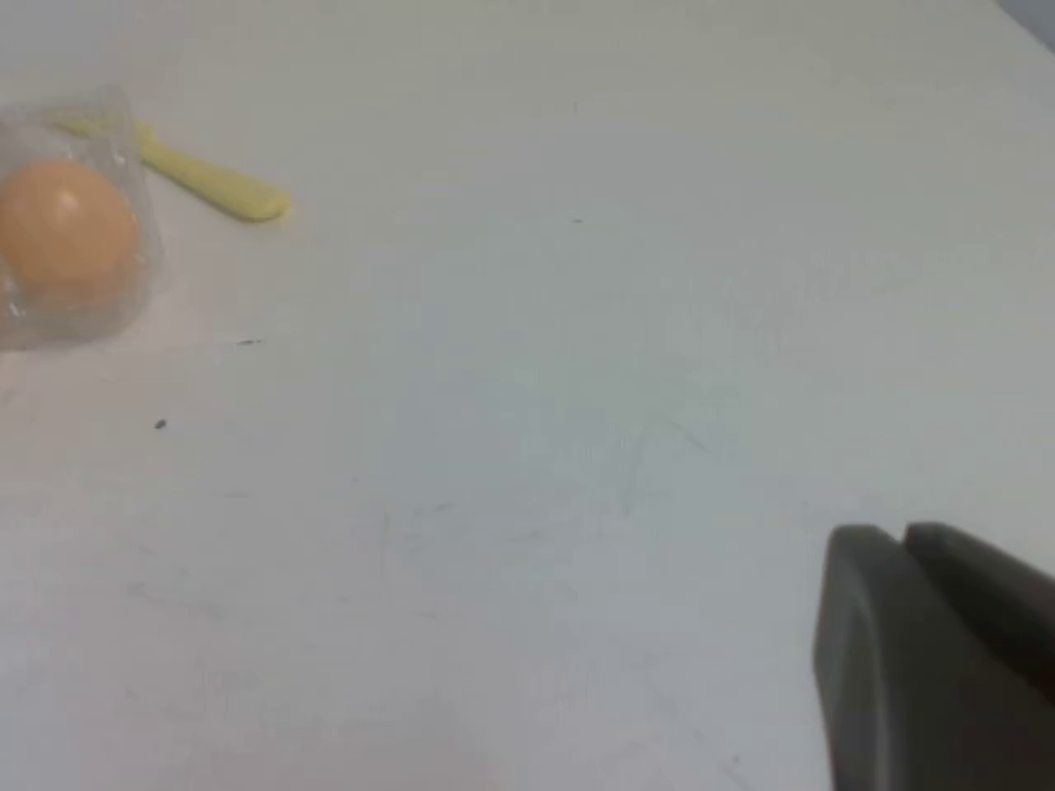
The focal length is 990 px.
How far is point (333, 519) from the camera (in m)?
0.292
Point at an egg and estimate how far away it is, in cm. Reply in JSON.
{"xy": [68, 223], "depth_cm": 32.6}
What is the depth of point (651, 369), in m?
0.334
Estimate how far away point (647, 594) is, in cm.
26.6
